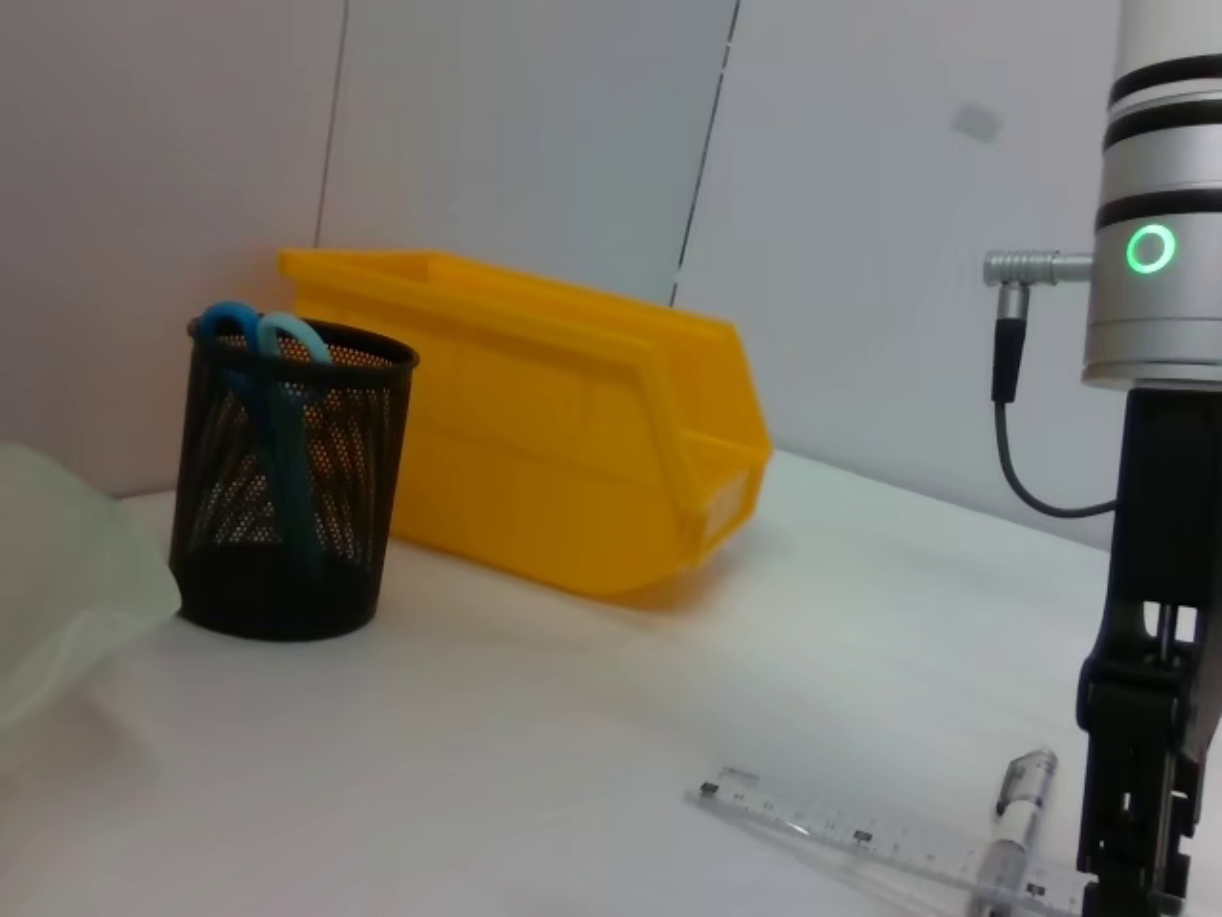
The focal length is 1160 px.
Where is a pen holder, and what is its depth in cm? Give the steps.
Location: (291, 438)
Opposite edges: (179, 471), (394, 490)
Size in pixels = sqrt((394 - 179)^2 + (490 - 471)^2) = 216 px
Actual size ≈ 7.6 cm
Depth = focal length * actual size / size in pixels = 1160 * 7.6 / 216 = 40.8 cm
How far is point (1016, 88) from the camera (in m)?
0.805
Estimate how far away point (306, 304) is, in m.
0.531
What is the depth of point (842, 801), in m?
0.389
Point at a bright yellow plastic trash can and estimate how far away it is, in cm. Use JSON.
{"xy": [587, 449], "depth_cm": 49.4}
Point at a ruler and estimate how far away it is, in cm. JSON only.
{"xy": [927, 851], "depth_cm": 36.3}
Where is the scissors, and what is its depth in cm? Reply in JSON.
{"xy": [273, 405], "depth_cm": 39.9}
